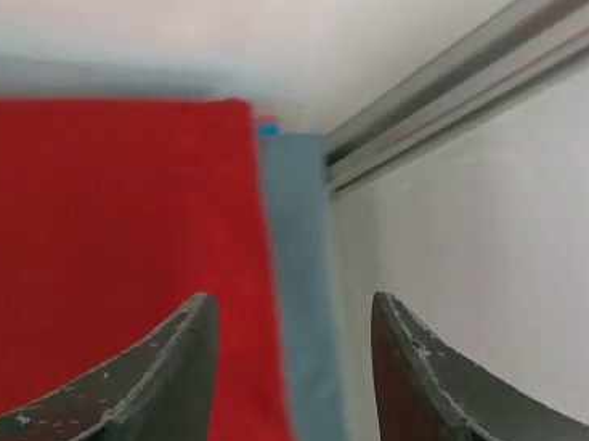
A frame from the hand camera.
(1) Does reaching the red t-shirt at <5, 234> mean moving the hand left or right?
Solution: Left.
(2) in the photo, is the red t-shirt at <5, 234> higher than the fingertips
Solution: Yes.
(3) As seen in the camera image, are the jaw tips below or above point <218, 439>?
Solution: Above.
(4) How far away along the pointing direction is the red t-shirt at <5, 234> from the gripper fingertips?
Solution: Approx. 6.6 cm.
